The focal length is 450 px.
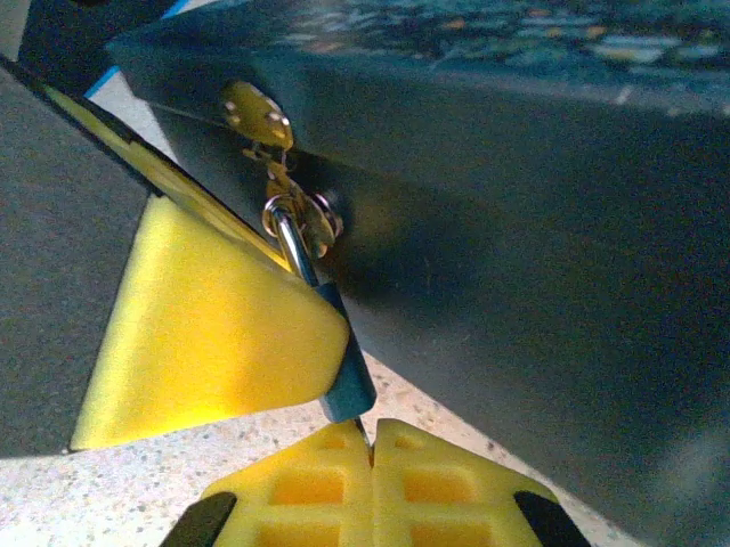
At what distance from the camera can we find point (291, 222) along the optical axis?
0.093 m

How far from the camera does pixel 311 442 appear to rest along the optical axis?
80 mm

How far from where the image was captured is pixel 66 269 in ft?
0.172

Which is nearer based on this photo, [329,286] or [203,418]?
[203,418]

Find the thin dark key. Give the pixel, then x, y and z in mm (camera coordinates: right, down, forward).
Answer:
[363, 431], at (-1, 29, 85)

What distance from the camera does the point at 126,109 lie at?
448mm

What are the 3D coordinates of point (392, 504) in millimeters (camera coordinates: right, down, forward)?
(4, 31, 61)

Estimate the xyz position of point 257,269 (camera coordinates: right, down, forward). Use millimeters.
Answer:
(-16, -1, 65)

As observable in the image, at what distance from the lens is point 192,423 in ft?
0.208

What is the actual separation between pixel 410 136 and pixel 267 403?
0.151ft

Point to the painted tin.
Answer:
(513, 228)

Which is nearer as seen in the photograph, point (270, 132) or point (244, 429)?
point (270, 132)

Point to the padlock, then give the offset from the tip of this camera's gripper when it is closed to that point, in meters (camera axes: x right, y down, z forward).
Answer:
[351, 382], offset (-0.004, -0.015, -0.009)

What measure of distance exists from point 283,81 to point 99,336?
0.156 ft

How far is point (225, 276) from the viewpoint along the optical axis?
6.1 centimetres

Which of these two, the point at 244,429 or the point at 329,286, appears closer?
the point at 329,286

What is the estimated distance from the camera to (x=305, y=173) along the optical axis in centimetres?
9.2

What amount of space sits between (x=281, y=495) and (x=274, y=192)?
0.059 meters

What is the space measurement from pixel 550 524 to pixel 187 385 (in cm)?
5.1

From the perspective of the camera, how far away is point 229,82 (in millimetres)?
82
